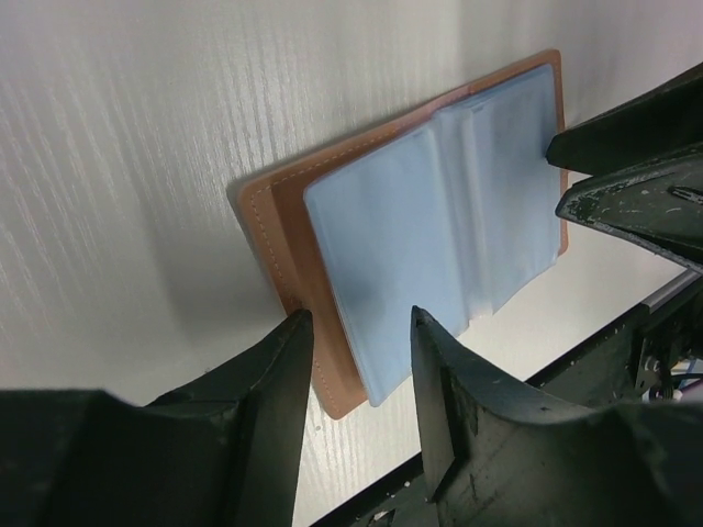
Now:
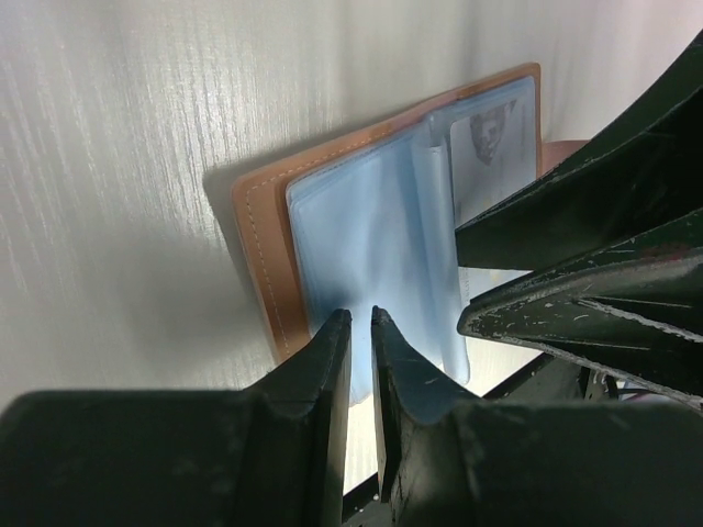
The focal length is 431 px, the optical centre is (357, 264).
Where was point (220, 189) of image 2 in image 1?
[231, 193]
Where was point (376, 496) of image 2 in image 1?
[403, 480]
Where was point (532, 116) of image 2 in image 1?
[553, 103]
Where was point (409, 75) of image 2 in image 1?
[413, 73]
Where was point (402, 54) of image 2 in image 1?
[405, 53]
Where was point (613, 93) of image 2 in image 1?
[654, 70]
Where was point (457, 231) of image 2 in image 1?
moved
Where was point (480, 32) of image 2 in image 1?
[490, 23]
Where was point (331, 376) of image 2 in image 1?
on the gripper
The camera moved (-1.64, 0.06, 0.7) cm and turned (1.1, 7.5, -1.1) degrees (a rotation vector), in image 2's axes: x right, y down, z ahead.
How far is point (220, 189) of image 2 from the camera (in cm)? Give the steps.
Same point in image 1: (231, 193)
Lens distortion: small
Corrected for the turn = (231, 193) rotated by (-1.1, -7.5, 1.1) degrees = (169, 195)
Disparity in x = 169 - 220 = -51 px
Pixels from centre = 169 - 357 = -188 px
Depth = (focal length * move right - pixels from centre * move ahead) / disparity = (431 * (-1.64) - (-188) * 0.7) / (-51) = (-706.84 - (-131.6)) / (-51) = -575.24 / (-51) = 11.3 cm
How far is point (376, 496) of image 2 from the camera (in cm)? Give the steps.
Same point in image 1: (403, 480)
Lens distortion: small
Corrected for the turn = (403, 480) rotated by (-1.1, -7.5, 1.1) degrees = (342, 490)
Disparity in x = 342 - 376 = -34 px
Pixels from centre = 342 - 357 = -15 px
Depth = (focal length * move right - pixels from centre * move ahead) / disparity = (431 * (-1.64) - (-15) * 0.7) / (-34) = (-706.84 - (-10.5)) / (-34) = -696.34 / (-34) = 20.5 cm
